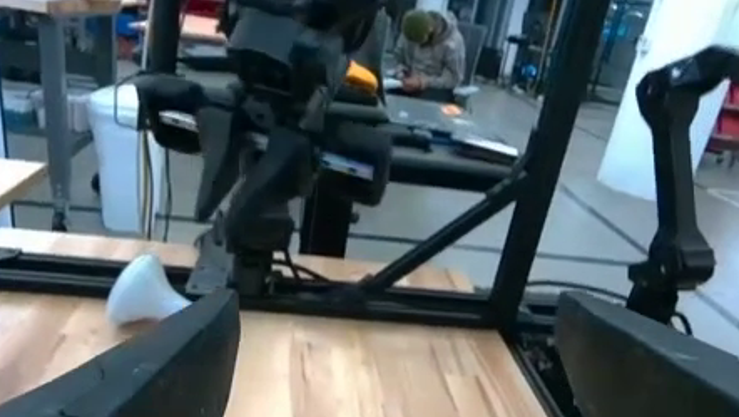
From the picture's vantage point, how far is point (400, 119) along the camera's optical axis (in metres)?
1.174

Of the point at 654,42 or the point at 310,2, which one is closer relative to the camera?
the point at 310,2

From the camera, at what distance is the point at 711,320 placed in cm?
257.7

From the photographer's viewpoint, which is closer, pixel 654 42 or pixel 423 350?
pixel 423 350

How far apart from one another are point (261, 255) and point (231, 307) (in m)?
0.622

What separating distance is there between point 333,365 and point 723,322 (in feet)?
8.593

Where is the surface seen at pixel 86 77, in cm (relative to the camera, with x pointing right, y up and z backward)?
(-153.5, 70.6, -287.0)

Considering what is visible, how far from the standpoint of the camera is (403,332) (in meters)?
0.747

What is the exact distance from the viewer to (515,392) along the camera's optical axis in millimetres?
664

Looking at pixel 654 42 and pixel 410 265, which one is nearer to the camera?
pixel 410 265

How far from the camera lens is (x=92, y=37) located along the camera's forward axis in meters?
2.827

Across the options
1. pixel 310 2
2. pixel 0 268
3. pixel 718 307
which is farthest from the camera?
pixel 718 307

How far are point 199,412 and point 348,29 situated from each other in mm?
370

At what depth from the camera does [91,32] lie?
2813mm

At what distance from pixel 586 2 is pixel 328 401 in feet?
1.782

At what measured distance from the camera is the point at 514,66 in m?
4.660

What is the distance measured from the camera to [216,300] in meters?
0.098

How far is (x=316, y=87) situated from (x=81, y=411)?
0.364 metres

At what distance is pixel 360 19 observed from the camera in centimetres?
40.9

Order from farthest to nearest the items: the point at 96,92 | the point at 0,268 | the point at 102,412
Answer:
the point at 96,92 > the point at 0,268 > the point at 102,412

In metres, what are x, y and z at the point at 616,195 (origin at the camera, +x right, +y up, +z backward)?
(1.818, 0.098, -4.055)

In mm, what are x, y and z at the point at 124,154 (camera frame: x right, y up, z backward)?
(-1072, 234, -2325)

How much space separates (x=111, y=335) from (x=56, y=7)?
1.980 meters
